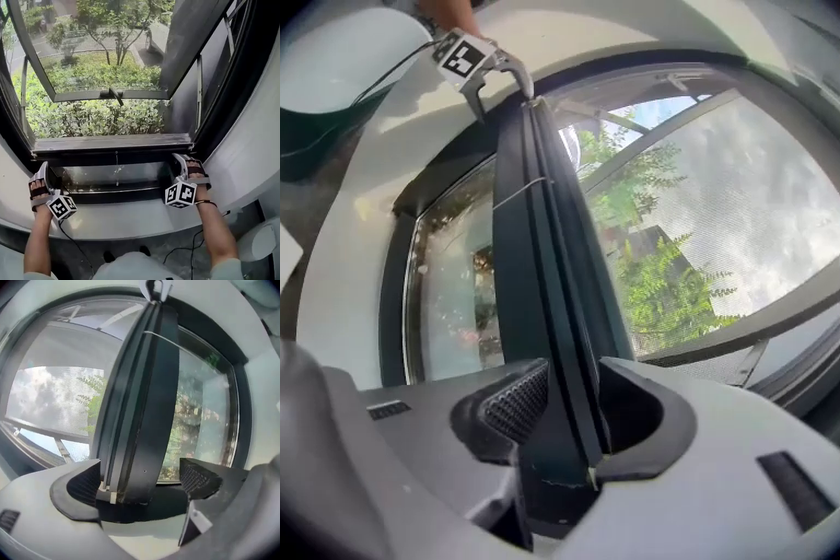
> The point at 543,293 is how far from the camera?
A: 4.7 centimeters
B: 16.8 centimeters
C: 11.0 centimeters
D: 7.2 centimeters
B
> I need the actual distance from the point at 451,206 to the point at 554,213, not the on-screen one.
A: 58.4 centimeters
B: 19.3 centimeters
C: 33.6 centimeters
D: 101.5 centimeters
A
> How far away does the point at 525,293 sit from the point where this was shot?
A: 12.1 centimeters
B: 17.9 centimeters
B
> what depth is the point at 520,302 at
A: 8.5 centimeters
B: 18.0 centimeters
B
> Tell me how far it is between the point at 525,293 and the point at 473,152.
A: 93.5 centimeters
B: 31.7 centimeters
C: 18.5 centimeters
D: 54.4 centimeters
D
